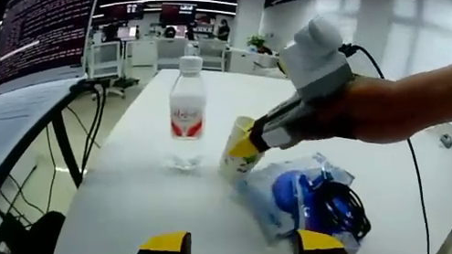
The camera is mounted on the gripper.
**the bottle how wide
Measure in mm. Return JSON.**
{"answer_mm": 49}

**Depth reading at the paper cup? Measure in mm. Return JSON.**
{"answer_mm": 287}

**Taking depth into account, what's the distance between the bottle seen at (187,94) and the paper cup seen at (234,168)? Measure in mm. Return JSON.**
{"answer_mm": 126}

